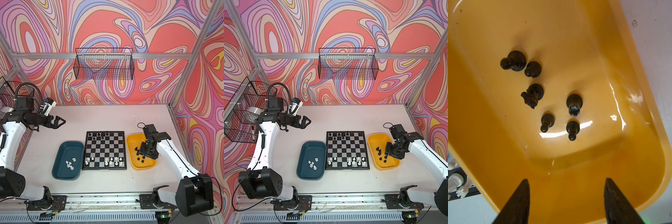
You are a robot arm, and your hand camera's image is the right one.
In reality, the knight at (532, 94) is 17 mm wide.
